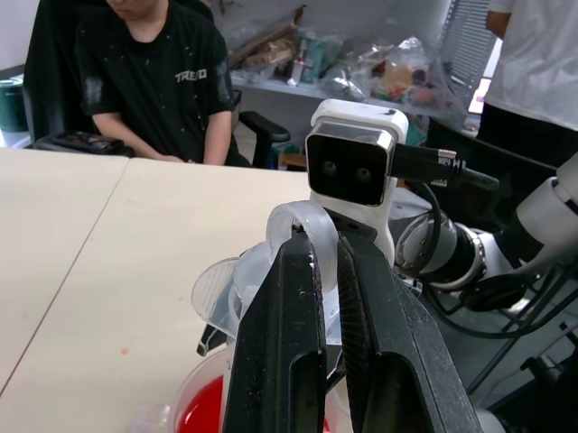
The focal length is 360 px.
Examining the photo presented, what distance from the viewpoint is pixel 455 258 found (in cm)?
29.3

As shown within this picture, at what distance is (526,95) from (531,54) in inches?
4.28

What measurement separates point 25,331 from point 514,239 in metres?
0.44

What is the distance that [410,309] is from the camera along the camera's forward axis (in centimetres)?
6.8

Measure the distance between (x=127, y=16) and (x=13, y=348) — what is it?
0.84 m

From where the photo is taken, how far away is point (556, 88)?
93.4cm

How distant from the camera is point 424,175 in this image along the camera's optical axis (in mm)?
159

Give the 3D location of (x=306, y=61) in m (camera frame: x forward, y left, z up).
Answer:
(1.462, -0.070, 0.651)

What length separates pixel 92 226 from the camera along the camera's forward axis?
0.44m

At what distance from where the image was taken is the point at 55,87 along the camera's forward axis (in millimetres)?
1011

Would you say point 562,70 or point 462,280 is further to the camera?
point 562,70

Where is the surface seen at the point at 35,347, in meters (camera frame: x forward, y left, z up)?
(0.298, 0.216, -0.110)

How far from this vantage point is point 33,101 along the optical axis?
1.03 m

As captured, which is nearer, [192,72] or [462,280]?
[462,280]

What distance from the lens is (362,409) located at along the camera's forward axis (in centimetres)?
6.5

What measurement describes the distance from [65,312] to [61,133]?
0.73 m

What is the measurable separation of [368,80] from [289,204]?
1.51 m

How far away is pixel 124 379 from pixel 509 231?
35.9 cm

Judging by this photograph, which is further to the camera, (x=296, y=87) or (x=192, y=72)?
(x=296, y=87)

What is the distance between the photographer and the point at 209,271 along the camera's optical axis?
0.563ft

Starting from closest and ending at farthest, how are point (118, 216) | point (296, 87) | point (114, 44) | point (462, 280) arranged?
point (462, 280) → point (118, 216) → point (114, 44) → point (296, 87)

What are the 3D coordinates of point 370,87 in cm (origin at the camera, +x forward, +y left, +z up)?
(148.0, -33.8, 54.9)

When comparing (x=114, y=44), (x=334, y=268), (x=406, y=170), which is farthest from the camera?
(x=114, y=44)
